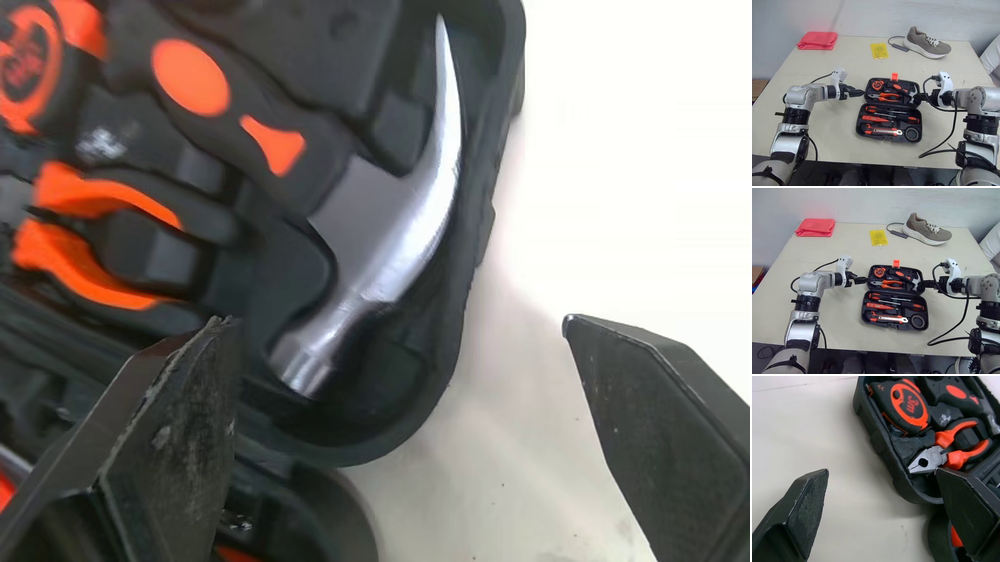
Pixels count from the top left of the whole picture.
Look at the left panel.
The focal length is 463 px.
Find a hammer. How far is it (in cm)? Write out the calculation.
Location: (375, 257)
Edges: (280, 377), (459, 100)
Apparent size = sqrt((459 - 280)**2 + (377 - 100)**2) = 330 px
Physical size ~ 8.7 cm
Depth = focal length * physical size / apparent size = 463 * 8.7 / 330 = 12.2 cm
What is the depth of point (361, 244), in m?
0.126
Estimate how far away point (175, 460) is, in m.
0.064
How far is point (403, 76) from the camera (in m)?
0.136
